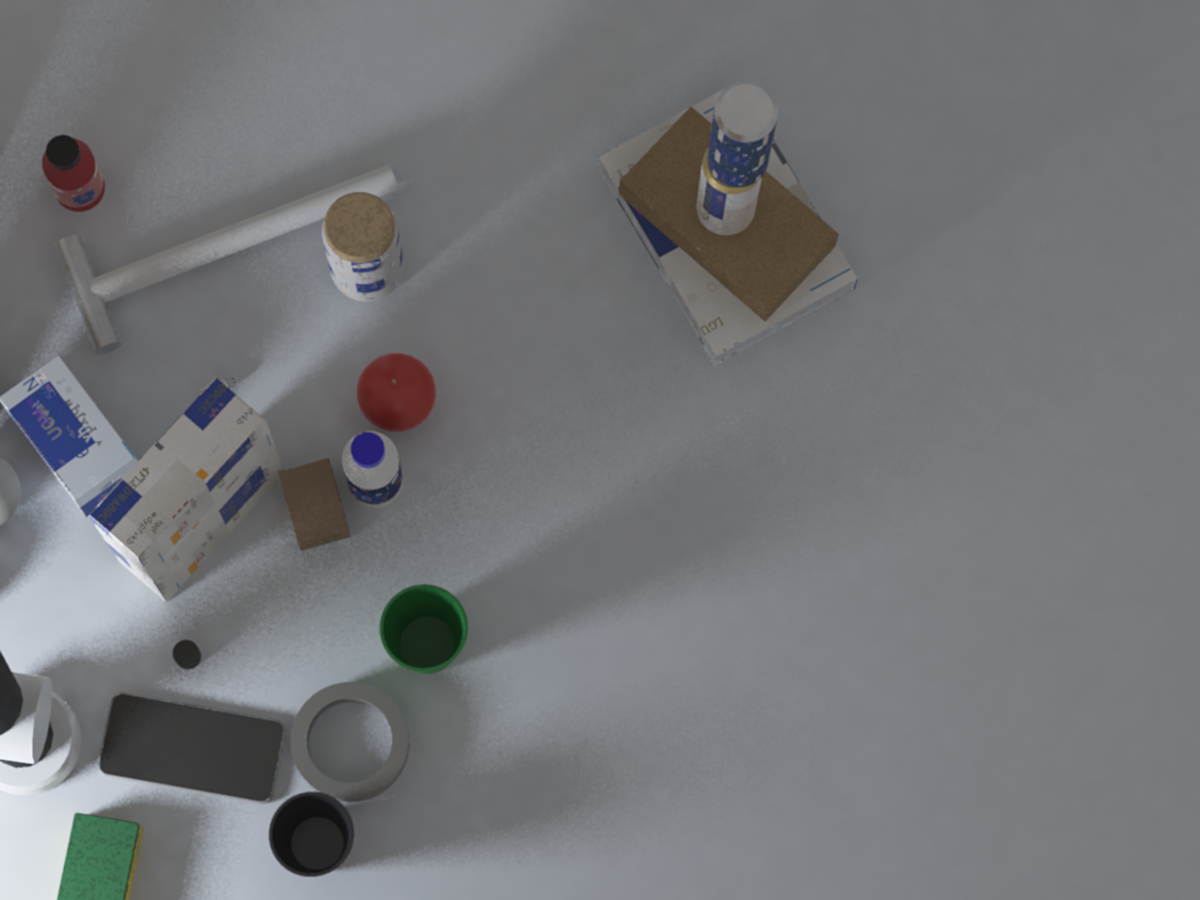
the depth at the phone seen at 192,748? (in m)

2.96

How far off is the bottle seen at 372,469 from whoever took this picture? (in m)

2.91

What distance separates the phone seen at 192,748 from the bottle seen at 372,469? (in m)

0.30

